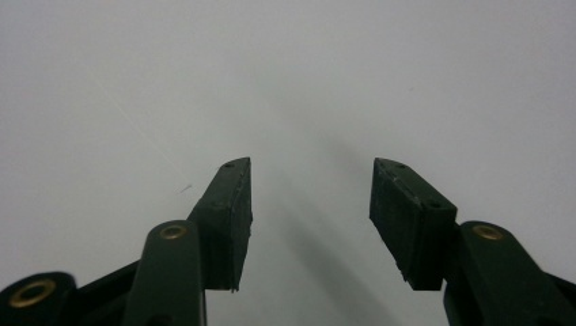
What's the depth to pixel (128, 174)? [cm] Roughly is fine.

The depth is 16 cm.

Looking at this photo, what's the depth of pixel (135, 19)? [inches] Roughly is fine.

It's 8 in away.

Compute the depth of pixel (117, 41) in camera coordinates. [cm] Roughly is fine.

Roughly 19 cm from the viewpoint.

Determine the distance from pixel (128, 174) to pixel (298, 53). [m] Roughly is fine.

Close to 0.12 m.

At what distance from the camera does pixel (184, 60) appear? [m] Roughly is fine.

Estimated at 0.18 m.

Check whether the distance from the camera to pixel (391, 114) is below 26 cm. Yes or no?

yes

